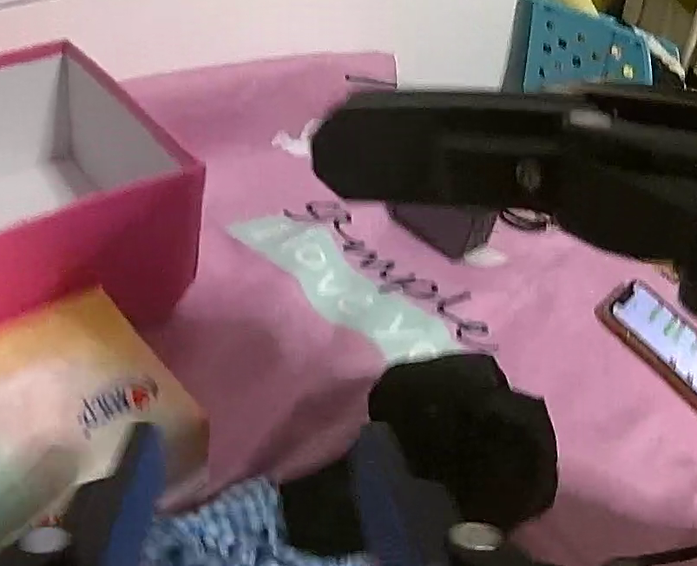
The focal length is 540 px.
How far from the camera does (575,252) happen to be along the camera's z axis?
16.33 inches

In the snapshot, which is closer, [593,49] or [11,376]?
[11,376]

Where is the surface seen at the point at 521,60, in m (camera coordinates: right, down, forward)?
(0.295, -0.361, 0.795)

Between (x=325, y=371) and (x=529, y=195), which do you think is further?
(x=325, y=371)

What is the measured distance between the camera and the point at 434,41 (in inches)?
24.99

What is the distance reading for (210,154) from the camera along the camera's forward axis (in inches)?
16.20

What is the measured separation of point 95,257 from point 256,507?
4.71 inches

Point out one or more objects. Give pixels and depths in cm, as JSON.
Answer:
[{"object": "phone", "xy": [680, 357], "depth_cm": 32.9}, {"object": "tissue pack", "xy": [16, 437], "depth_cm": 14.4}]

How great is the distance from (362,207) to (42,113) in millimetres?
235

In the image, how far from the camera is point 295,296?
30.1 cm

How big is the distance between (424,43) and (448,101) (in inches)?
23.78

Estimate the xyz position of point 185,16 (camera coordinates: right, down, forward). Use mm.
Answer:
(-124, -218, 380)

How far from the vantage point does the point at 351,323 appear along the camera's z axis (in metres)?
0.296

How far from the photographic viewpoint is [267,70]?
1.490ft

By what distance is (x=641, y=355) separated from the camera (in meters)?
0.332

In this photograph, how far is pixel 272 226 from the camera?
35.2 cm

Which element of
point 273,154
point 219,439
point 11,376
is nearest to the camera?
point 11,376

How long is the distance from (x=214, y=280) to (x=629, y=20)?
109.2 centimetres
